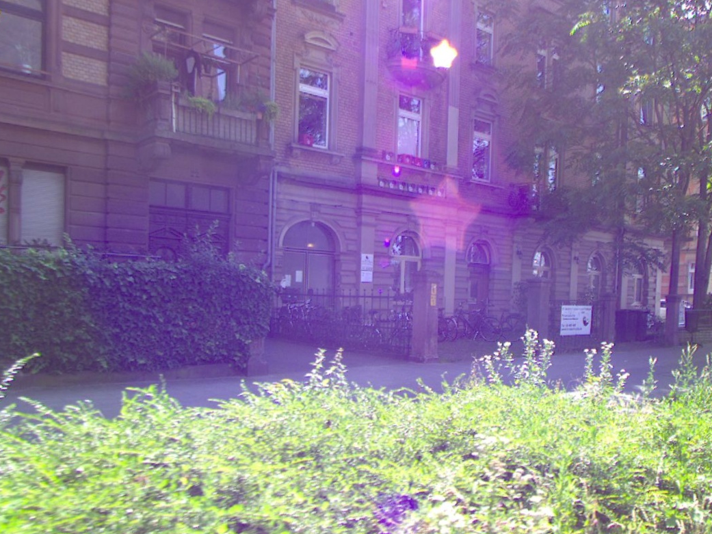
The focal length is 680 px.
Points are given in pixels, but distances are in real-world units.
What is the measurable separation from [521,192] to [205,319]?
54.5 feet

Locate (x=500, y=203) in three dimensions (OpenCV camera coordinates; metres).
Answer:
(5.17, -2.15, 24.16)

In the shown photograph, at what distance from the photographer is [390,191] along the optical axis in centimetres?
2034

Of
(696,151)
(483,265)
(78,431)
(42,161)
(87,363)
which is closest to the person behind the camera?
(78,431)

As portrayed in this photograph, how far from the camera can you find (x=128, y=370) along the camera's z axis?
9.51 meters

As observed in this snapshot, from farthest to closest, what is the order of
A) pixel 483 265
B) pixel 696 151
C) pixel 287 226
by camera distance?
pixel 483 265, pixel 287 226, pixel 696 151

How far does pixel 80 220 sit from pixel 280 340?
5.23 meters

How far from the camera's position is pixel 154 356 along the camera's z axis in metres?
9.70

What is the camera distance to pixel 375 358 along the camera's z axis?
13.3 m

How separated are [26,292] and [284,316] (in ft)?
29.0

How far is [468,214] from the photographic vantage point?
23019mm

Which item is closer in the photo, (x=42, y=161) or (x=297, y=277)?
(x=42, y=161)

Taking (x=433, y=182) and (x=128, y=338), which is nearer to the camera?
(x=128, y=338)

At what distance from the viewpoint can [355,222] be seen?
19.8 m

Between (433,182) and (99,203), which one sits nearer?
(99,203)

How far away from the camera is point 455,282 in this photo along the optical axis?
884 inches

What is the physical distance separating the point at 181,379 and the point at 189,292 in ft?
4.01

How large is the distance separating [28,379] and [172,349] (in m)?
1.91

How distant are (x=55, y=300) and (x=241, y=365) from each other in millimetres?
2893

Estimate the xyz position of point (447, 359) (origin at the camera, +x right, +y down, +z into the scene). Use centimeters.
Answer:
(184, 178, 1340)

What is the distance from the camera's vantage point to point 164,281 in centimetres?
972

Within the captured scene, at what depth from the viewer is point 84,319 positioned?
9.04 meters

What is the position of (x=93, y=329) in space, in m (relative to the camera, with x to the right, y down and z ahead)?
(-3.49, 0.80, 9.10)
